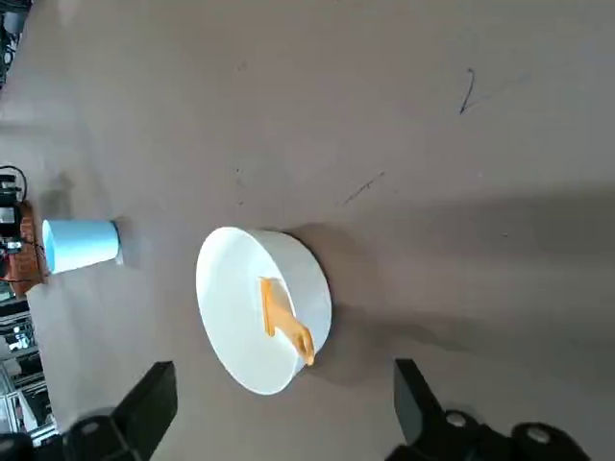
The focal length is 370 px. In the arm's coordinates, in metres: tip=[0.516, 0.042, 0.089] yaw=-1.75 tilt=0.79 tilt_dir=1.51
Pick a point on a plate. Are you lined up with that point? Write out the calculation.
Plate: at (252, 312)
Going straight down, the gripper lands at: (405, 301)
Offset right in the picture ≈ -0.131 m
Offset up in the picture ≈ -0.042 m
Picture right, in the arm's axes = (cos(yaw), sin(yaw)) = (cos(-1.75), sin(-1.75)) = (-0.178, -0.984)
Picture up, in the arm's axes = (-sin(yaw), cos(yaw)) = (0.984, -0.178)
Move = offset right × picture right + offset up × picture up = -0.131 × (-0.178, -0.984) + (-0.042) × (0.984, -0.178) = (-0.018, 0.136) m
New position = tip + move = (0.516, 0.042) + (-0.018, 0.136) = (0.498, 0.178) m
Distance to move = √((-0.018)² + 0.136²) = 0.137 m
Lined up (within 0.02 m)? 0.137 ≥ 0.02, so no
